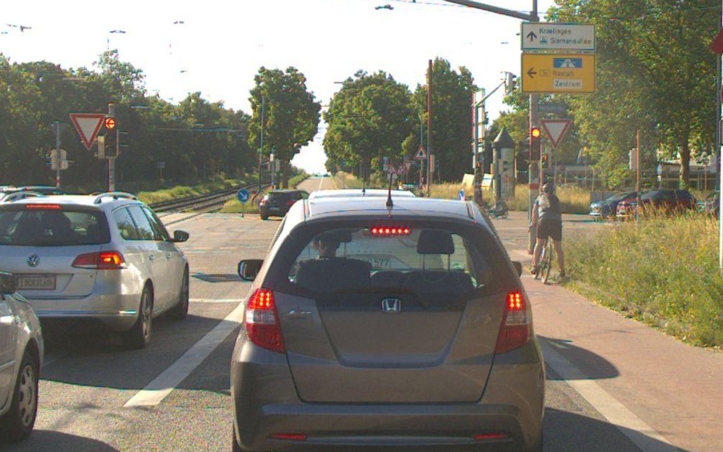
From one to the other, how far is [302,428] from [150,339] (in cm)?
637

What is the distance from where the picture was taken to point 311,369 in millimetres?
5857

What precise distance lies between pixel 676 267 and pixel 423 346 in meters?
10.9

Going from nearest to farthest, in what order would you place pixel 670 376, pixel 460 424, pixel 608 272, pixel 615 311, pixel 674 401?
pixel 460 424
pixel 674 401
pixel 670 376
pixel 615 311
pixel 608 272

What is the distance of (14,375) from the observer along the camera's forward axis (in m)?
7.06

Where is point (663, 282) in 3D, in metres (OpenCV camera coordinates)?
(4.00, 0.72, 15.40)

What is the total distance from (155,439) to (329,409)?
205cm

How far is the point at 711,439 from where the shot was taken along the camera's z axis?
24.9 ft

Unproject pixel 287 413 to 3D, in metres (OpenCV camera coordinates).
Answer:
(-0.36, 0.89, 5.85)

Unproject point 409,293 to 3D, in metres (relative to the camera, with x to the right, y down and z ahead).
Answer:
(0.30, 0.41, 7.35)

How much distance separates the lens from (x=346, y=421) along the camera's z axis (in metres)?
5.81

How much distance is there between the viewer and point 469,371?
584cm

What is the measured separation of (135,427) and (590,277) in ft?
41.5

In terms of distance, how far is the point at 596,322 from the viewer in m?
14.6

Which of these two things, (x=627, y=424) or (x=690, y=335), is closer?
(x=627, y=424)

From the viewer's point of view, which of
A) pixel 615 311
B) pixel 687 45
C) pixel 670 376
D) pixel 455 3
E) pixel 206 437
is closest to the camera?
pixel 206 437

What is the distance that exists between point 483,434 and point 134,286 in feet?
20.8

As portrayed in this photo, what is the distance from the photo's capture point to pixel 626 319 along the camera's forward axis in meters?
15.0

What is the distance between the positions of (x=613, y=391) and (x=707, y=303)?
404 cm

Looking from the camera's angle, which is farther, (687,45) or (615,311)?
(687,45)

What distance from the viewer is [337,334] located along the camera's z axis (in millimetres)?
5851

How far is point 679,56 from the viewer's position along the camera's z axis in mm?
74975
